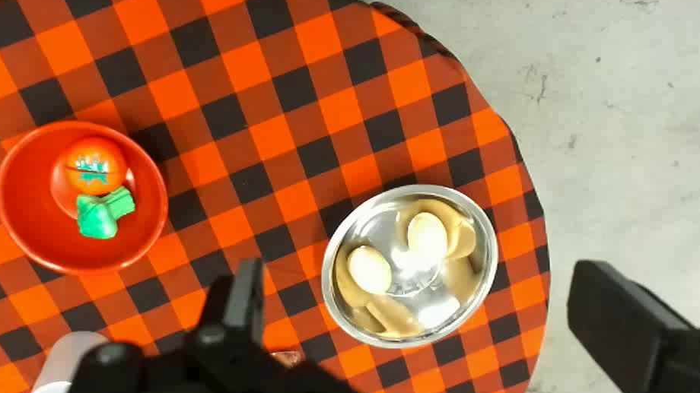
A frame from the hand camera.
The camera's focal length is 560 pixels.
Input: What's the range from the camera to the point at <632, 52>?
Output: roughly 153.2 centimetres
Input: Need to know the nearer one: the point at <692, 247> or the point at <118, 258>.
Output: the point at <118, 258>
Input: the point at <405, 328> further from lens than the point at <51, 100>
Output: yes
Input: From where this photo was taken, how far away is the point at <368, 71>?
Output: roughly 60.8 centimetres
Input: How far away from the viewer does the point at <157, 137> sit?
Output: roughly 58.3 centimetres
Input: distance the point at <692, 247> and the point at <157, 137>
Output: roughly 178.0 centimetres
